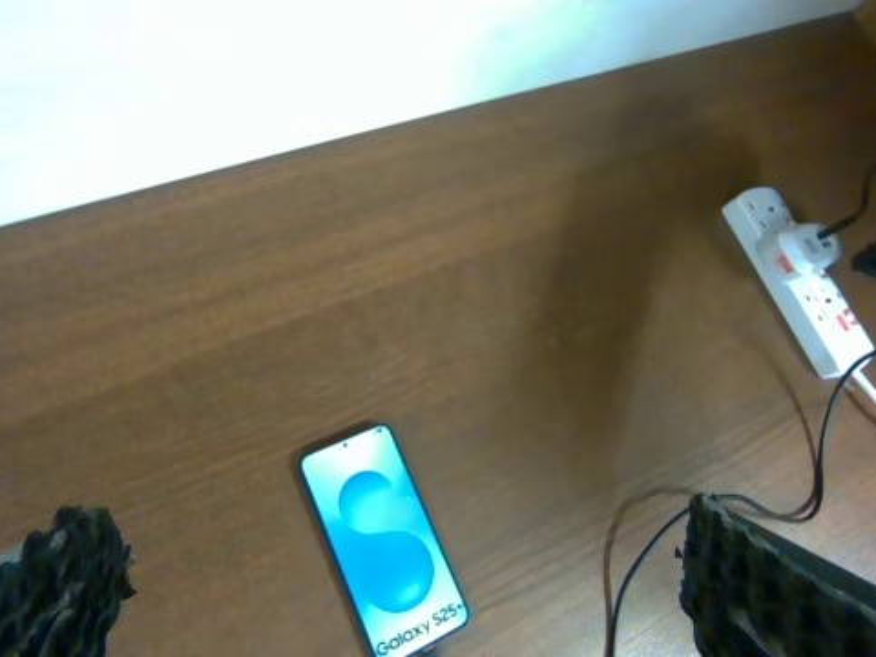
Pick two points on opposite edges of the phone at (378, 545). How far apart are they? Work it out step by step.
Real size ≈ 7.3 cm
Opposite edges: (338, 563), (430, 524)
Size in the image = √((430 - 338)² + (563 - 524)²) = 100 px
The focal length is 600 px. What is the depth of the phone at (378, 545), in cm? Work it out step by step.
Depth = focal length × real size / size in the image = 600 × 7.3 / 100 = 43.8 cm
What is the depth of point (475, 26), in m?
0.49
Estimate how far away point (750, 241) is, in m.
0.62
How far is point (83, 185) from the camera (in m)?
0.45
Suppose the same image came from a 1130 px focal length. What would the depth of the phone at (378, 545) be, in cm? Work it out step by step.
Depth = focal length × real size / size in the image = 1130 × 7.3 / 100 = 82.5 cm
